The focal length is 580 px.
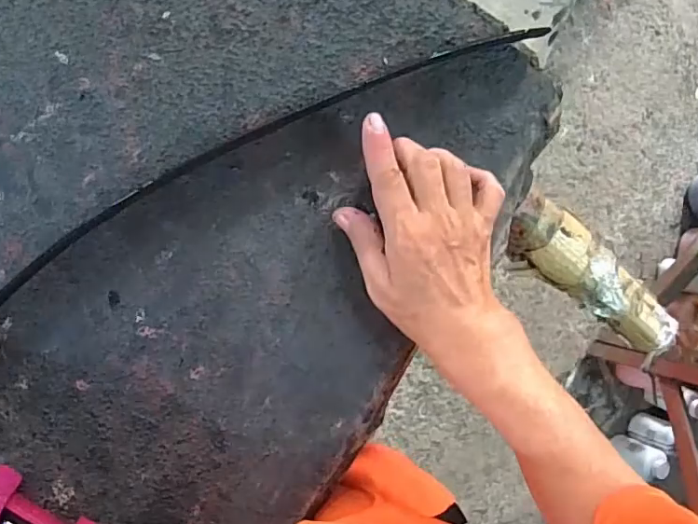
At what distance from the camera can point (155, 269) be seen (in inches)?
15.43

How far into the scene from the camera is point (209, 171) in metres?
0.398

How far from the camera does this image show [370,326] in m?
0.420

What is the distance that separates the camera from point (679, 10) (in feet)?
4.676

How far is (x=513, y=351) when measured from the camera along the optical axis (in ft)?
1.217

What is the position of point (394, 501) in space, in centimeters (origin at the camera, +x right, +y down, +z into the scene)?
(3.8, 19.7, 44.5)

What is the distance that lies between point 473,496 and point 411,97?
118.7 centimetres

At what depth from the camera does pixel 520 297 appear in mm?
1337

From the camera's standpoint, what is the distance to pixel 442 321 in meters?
0.371

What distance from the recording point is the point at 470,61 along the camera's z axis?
0.429 meters

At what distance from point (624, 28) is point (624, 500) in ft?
4.815

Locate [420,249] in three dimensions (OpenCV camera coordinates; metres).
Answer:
(0.046, -0.008, 0.370)

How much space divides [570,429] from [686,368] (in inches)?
37.13

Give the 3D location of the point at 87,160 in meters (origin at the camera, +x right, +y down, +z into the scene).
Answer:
(-0.187, -0.076, 0.379)

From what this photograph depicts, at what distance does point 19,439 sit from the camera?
371mm
